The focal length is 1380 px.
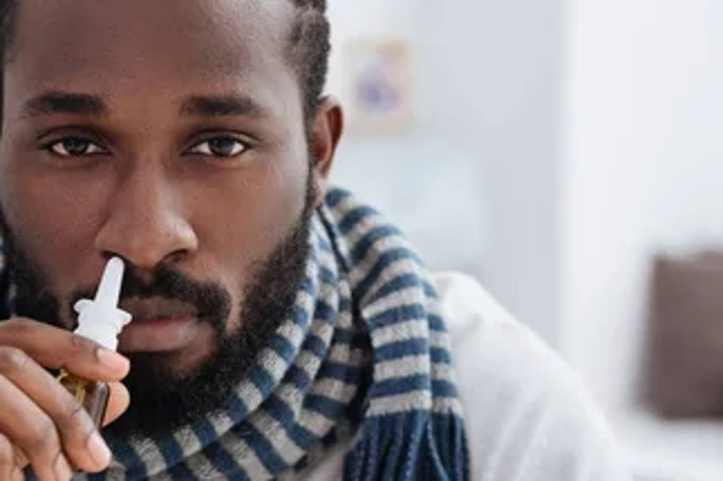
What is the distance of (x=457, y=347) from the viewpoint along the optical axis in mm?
1164

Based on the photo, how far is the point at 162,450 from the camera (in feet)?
3.29

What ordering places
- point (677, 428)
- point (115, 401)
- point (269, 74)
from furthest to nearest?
1. point (677, 428)
2. point (269, 74)
3. point (115, 401)

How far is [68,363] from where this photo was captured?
0.78 metres

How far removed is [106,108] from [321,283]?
0.27 meters

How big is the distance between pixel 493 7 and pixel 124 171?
104 inches

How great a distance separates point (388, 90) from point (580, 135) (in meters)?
0.56

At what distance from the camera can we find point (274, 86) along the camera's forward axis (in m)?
1.01

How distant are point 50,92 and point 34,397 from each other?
0.89 ft

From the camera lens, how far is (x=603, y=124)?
3357 millimetres

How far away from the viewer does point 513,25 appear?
3.43 meters

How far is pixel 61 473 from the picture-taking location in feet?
2.52

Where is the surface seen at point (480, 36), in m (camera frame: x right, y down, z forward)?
(0.30, -0.52, 3.55)

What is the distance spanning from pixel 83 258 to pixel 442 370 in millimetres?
321

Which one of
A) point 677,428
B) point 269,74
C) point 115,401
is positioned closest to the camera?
point 115,401

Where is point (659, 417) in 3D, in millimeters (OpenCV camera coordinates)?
(688, 410, 3215)

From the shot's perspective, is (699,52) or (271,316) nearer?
(271,316)

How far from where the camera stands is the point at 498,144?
138 inches

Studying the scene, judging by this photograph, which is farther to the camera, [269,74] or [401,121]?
[401,121]

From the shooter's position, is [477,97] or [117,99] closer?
[117,99]

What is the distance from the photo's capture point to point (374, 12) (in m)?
3.67

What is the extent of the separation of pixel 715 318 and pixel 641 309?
0.28m

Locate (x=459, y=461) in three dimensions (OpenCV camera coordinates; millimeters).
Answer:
(77, 174, 1085)
